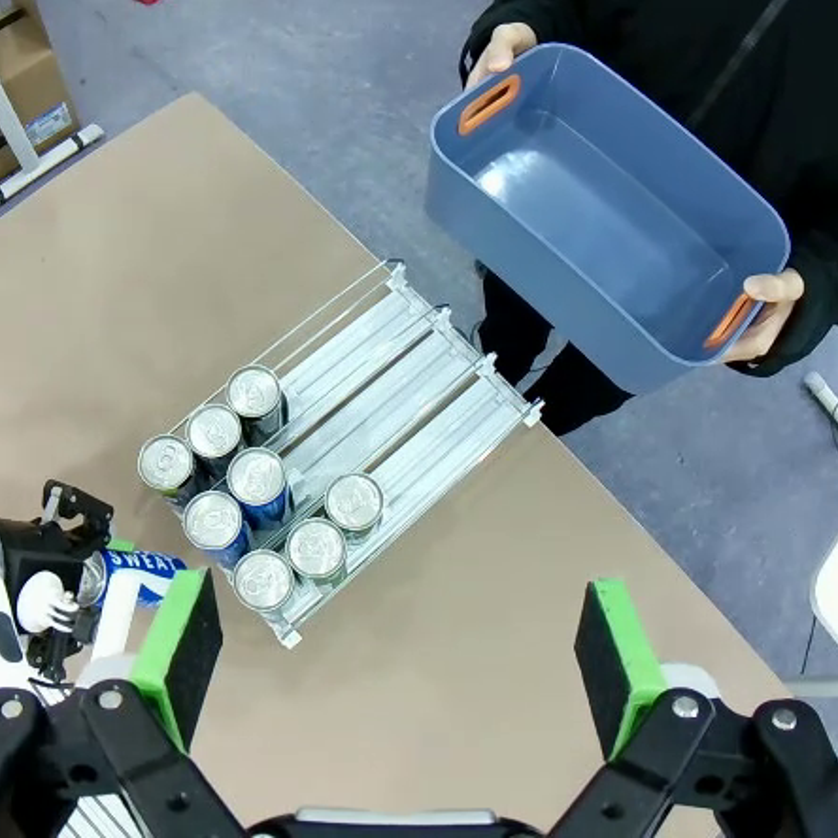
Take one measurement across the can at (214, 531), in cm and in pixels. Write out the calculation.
True span ≈ 5.0 cm
Endpoints: (200, 548), (237, 505)
Span in pixels = √((237 − 200)² + (548 − 505)²) = 57 px
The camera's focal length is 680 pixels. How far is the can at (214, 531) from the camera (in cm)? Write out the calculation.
Distance = focal length × true span / span in pixels = 680 × 5.0 / 57 = 59.6 cm
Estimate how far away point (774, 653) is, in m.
1.58
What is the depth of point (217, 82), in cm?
200.0
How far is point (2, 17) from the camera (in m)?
1.55
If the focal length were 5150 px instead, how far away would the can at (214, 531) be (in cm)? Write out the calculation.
Distance = focal length × true span / span in pixels = 5150 × 5.0 / 57 = 451.8 cm
